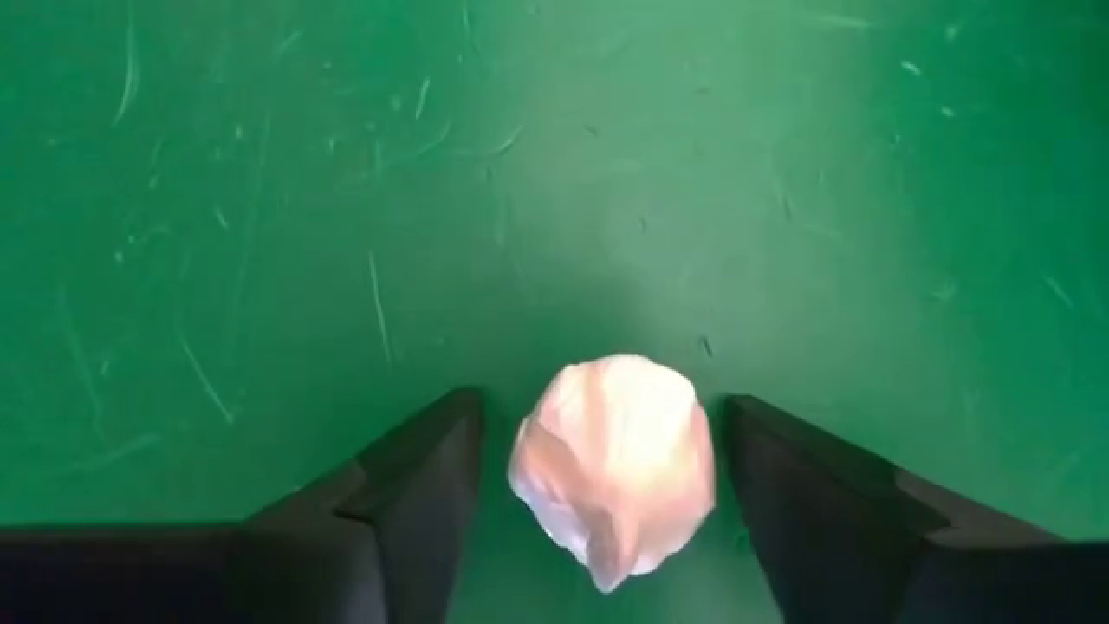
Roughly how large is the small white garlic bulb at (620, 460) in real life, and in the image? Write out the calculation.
Physical span ~ 3.2 cm
Edges: (548, 385), (692, 535)
Span in the image = sqrt((692 - 548)**2 + (535 - 385)**2) = 208 px
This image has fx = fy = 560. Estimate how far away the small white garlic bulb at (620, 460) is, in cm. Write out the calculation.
Depth = focal length * physical span / span in the image = 560 * 3.2 / 208 = 8.6 cm
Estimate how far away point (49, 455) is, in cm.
10.8
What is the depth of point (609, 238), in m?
0.107
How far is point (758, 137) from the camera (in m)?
0.108
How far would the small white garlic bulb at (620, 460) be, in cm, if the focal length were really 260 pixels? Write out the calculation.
Depth = focal length * physical span / span in the image = 260 * 3.2 / 208 = 4.0 cm
